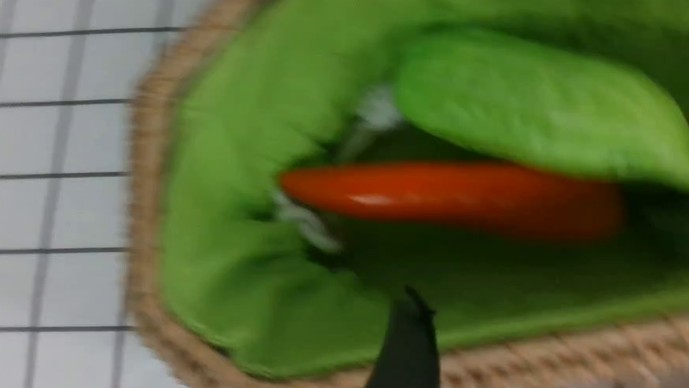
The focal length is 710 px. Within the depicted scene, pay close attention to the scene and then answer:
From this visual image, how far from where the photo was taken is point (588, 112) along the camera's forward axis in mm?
243

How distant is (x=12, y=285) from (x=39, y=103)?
0.098m

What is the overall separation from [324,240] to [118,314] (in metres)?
0.134

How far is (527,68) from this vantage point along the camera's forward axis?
0.253 metres

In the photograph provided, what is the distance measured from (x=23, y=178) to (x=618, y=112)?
0.303m

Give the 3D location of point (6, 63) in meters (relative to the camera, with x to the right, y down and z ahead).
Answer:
(-0.187, -0.072, 0.396)

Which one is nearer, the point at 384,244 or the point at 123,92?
the point at 384,244

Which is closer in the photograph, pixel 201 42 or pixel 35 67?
pixel 201 42

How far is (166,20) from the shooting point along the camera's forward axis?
0.382 meters

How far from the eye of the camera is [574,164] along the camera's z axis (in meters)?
0.248

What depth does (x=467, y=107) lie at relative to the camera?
262 mm

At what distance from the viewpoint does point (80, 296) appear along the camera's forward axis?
36.9 cm

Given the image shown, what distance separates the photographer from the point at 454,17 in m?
0.279

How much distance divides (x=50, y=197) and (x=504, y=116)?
0.249 meters

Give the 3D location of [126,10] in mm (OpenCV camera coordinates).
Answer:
(-119, -100, 387)

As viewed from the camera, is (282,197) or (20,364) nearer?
(282,197)

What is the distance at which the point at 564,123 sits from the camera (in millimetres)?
245

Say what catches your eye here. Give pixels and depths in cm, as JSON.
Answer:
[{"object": "light-green vegetable", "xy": [541, 110], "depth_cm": 24.8}, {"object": "carrot", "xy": [447, 196], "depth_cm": 26.6}]
